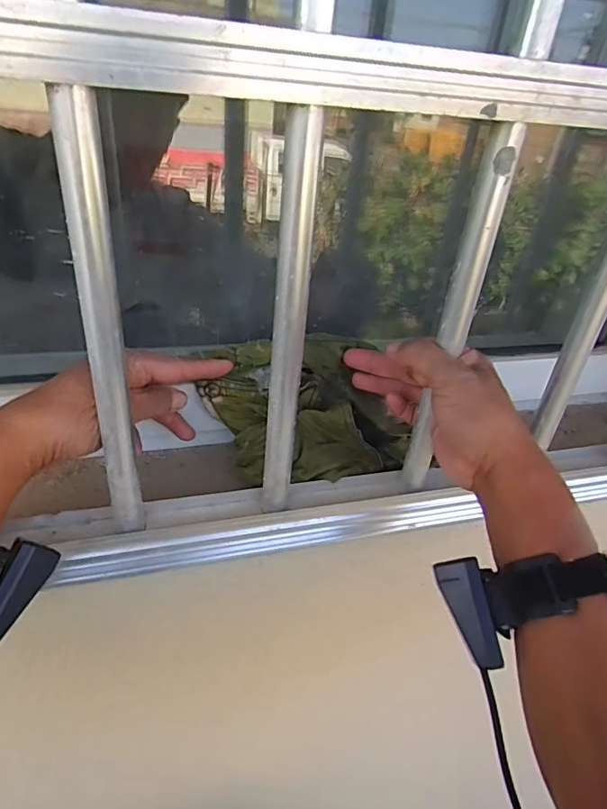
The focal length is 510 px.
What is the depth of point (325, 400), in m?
0.424
